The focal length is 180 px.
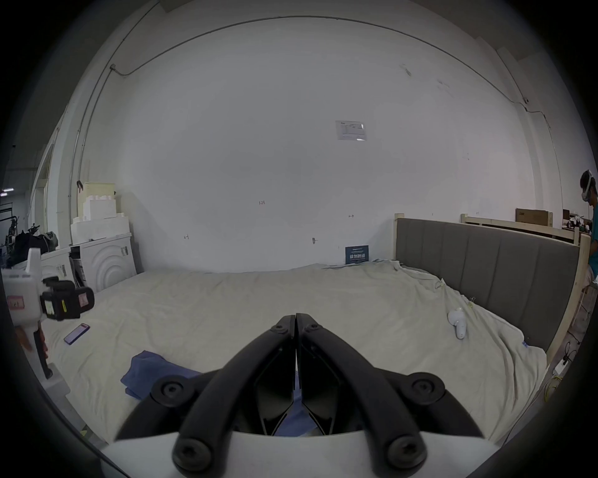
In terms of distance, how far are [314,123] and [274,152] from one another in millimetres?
358

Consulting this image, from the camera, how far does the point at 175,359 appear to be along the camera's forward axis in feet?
1.127

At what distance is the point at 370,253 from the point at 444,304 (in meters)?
0.758

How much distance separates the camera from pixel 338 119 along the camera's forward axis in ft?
3.541

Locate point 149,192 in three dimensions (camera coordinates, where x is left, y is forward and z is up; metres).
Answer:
(1.301, 1.142, 0.405)

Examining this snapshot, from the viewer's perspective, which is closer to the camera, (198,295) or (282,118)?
(198,295)

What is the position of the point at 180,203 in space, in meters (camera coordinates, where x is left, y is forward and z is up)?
(0.920, 1.163, 0.275)

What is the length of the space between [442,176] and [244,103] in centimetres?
172.3

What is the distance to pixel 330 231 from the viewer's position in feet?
3.942

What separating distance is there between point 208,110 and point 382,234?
1.668m

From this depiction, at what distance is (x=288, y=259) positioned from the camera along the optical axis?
4.018 feet

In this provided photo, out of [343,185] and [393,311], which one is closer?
[393,311]

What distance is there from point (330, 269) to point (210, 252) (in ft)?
2.861

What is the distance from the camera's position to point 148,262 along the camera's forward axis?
1232 millimetres

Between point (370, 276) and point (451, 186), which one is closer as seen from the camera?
point (370, 276)

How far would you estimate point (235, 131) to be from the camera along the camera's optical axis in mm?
1086

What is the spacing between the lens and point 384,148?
111.2cm

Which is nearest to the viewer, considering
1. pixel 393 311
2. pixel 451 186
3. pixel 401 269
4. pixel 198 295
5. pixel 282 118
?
pixel 393 311

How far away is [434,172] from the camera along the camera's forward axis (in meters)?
1.134

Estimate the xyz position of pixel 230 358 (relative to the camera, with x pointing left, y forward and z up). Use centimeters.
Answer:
(18.9, 38.8, -32.4)

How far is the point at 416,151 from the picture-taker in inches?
43.65

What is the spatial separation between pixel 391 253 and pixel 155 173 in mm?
2037

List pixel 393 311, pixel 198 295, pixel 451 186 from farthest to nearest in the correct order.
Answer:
1. pixel 451 186
2. pixel 198 295
3. pixel 393 311
